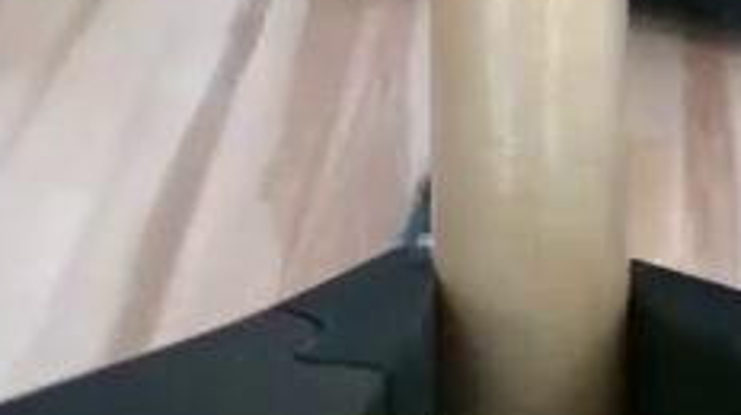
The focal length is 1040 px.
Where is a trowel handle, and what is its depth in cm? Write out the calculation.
Position in the image: (522, 23)
Endpoints: (433, 147), (621, 144)
Span in the image = √((621 − 433)² + (147 − 144)²) = 188 px
True span ≈ 1.6 cm
Distance from the camera = focal length × true span / span in the image = 1040 × 1.6 / 188 = 8.9 cm
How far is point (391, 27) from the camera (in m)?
0.529
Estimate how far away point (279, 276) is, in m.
0.433
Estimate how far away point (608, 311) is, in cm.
8.5
